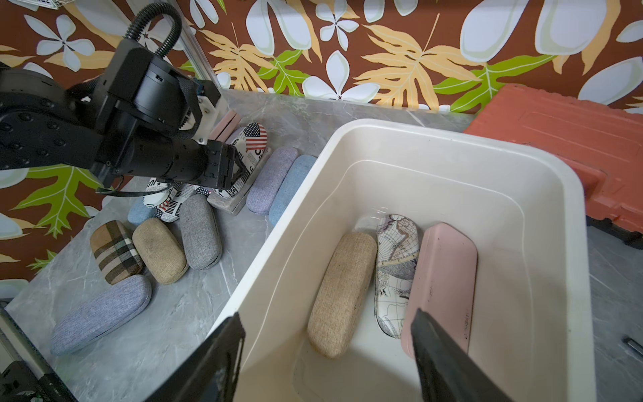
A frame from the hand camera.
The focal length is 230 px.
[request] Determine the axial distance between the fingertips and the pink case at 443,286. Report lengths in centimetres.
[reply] Estimated 14.1 centimetres.
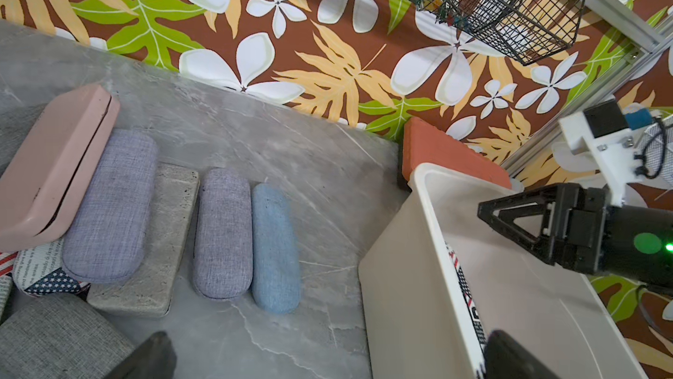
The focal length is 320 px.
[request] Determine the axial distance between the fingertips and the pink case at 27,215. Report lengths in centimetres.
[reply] Estimated 14.1 centimetres.
